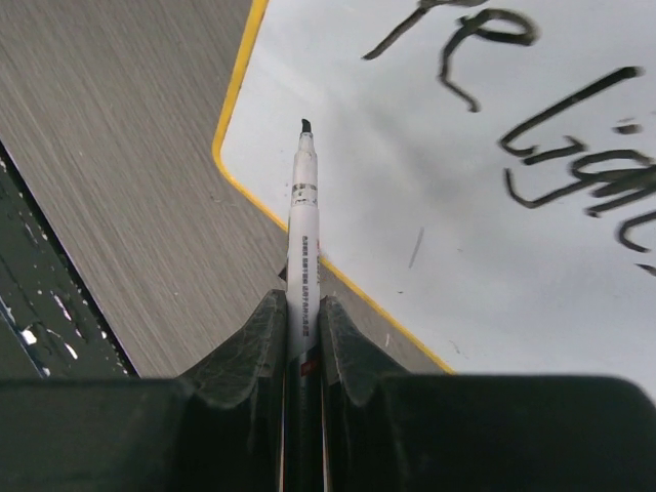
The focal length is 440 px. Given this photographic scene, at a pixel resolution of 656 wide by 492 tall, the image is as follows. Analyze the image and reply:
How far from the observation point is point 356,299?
29.7 cm

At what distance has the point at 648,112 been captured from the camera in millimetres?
136

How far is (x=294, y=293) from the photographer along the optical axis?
12.7cm

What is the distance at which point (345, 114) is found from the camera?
191 mm

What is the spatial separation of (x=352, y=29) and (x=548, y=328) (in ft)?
0.541

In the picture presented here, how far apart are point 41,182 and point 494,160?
0.294m

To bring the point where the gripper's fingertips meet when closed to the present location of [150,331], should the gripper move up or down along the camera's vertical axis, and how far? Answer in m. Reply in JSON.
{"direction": "down", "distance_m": 0.042}

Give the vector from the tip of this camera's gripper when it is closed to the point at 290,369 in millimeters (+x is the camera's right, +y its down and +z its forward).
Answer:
(-1, 11, -37)

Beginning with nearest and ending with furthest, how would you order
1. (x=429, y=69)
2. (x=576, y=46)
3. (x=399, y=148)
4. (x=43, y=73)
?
1. (x=576, y=46)
2. (x=429, y=69)
3. (x=399, y=148)
4. (x=43, y=73)

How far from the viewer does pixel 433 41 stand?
0.153 m

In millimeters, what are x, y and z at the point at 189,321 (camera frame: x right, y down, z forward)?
(-99, 54, 313)

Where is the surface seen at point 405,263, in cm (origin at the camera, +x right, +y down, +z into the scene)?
(4.2, 1.0, 24.2)

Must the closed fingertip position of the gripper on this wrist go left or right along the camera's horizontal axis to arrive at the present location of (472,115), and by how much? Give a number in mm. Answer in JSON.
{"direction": "right", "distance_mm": 61}

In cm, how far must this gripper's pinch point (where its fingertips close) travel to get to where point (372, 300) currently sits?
14.0

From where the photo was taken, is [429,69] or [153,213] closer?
[429,69]

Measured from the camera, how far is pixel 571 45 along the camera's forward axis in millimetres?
134

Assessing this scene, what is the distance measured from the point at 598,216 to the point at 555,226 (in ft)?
0.052

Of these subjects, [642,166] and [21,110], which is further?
[21,110]

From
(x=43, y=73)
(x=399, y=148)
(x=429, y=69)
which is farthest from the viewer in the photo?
(x=43, y=73)

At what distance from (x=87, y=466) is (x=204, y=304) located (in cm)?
29.1

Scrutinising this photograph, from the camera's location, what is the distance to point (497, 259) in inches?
8.14

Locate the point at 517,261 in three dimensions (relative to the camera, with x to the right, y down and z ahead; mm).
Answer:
(85, 7, 202)

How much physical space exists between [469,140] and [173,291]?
0.740 ft

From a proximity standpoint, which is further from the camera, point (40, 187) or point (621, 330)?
point (40, 187)

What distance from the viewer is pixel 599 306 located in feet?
0.638

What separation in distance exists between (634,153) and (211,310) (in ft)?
0.842

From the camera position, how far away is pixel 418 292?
25.2 cm
